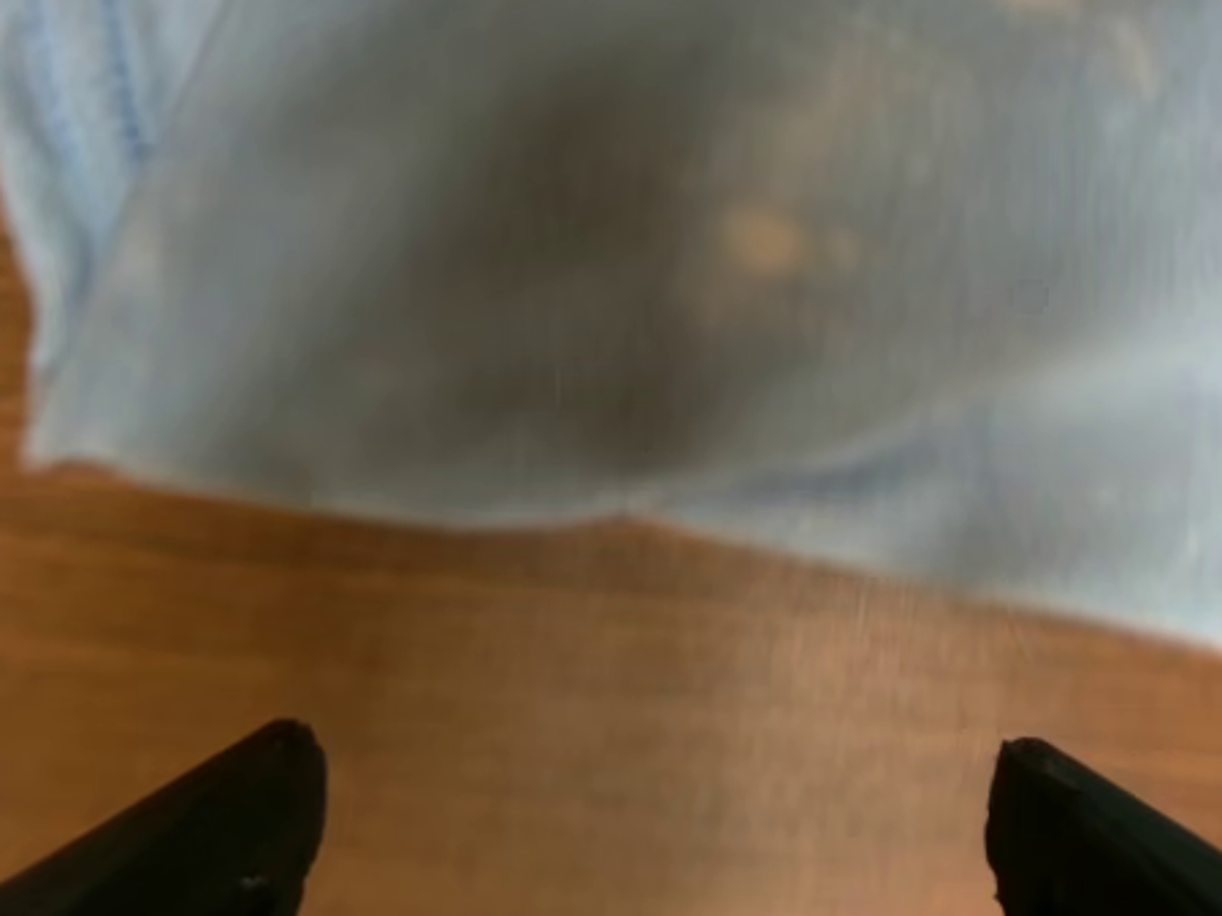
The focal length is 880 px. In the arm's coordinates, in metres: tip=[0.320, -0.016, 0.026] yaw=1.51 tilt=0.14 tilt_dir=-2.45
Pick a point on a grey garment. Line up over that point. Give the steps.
Grey garment: at (974, 280)
Going straight down, the gripper lands at: (679, 611)
Gap right in the image ≈ 0.035 m
Gap up in the image ≈ 0.049 m
Image right, in the arm's axes = (cos(yaw), sin(yaw)) = (cos(1.51), sin(1.51)) = (0.061, 0.998)
Image up, in the arm's axes = (-sin(yaw), cos(yaw)) = (-0.998, 0.061)
Move = gap right × image right + gap up × image up = 0.035 × (0.061, 0.998) + 0.049 × (-0.998, 0.061) = (-0.047, 0.038) m
Goal = tip + move = (0.320, -0.016) + (-0.047, 0.038) = (0.273, 0.022) m
Length of the move = √((-0.047)² + 0.038²) = 0.060 m
Lined up already (within 0.02 m)? 0.060 ≥ 0.02, so no
